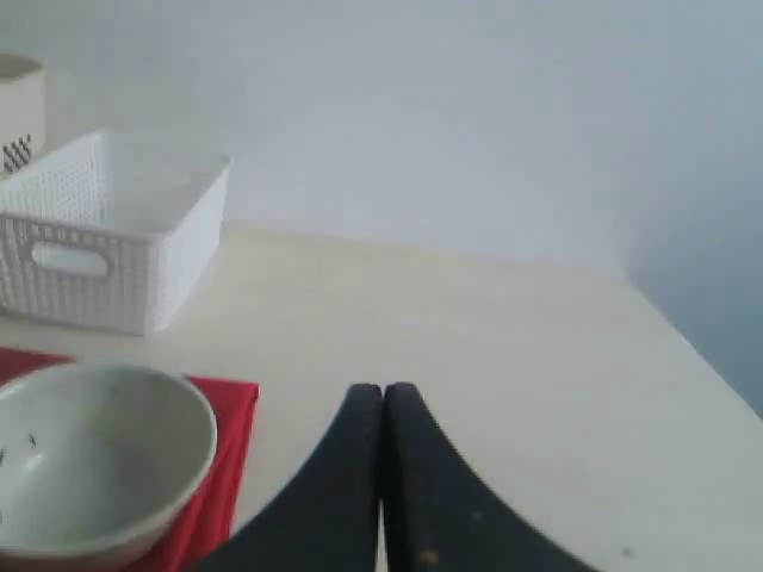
what's the in-plane offset to the bowl at (97, 458) from the tool tip's line
Answer in mm. Roughly is fine. Answer: The move is 161 millimetres left and 154 millimetres down.
Going 80 millimetres along the direction the fingers point: short of the bowl at (97, 458) still? Answer: yes
